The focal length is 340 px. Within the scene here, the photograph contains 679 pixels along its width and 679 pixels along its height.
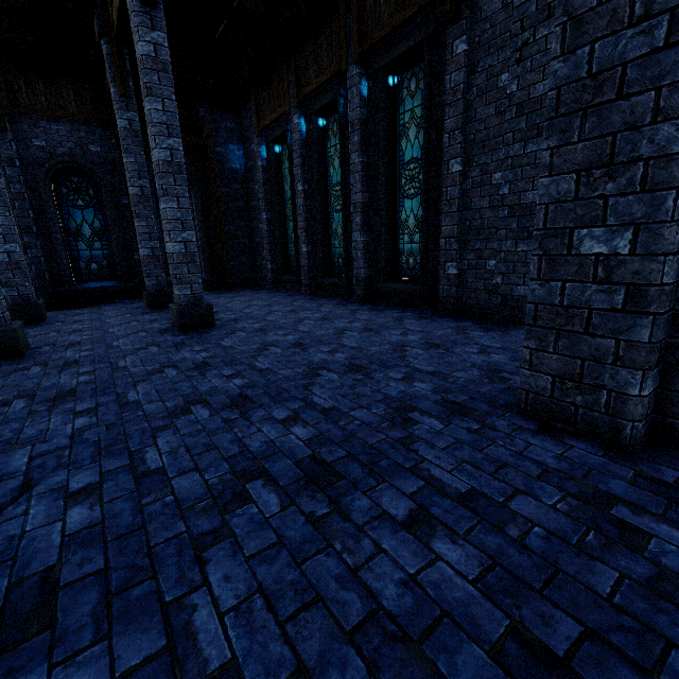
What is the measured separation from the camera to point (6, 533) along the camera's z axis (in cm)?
190

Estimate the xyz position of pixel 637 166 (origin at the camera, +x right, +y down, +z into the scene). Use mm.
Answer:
(1822, -1062, 2078)

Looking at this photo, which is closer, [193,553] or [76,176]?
[193,553]

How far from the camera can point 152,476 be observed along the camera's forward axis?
2.33 meters

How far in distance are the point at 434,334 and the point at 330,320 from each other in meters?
2.38

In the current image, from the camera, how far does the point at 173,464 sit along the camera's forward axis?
2467mm

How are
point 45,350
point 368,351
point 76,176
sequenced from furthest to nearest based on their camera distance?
1. point 76,176
2. point 45,350
3. point 368,351

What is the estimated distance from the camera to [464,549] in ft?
5.49

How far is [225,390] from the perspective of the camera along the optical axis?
3.76 metres

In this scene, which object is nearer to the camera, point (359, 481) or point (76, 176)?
point (359, 481)

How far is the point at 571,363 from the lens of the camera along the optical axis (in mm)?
2574

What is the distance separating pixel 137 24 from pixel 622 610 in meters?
8.88

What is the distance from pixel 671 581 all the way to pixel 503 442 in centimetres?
113

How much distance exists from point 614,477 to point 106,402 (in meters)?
4.44

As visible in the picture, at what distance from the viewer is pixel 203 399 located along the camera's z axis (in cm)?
356

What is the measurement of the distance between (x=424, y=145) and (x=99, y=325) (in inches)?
329

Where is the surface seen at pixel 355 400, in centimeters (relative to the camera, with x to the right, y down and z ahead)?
(16, 61, 338)

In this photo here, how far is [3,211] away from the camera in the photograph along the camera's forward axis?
790 centimetres

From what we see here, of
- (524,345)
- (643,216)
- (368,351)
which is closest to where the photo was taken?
(643,216)

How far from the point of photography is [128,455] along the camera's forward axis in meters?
2.60

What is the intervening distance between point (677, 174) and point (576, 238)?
57 cm

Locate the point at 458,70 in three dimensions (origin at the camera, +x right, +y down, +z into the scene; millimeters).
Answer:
(2159, -4865, 6141)

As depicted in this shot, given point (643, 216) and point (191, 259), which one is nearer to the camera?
point (643, 216)
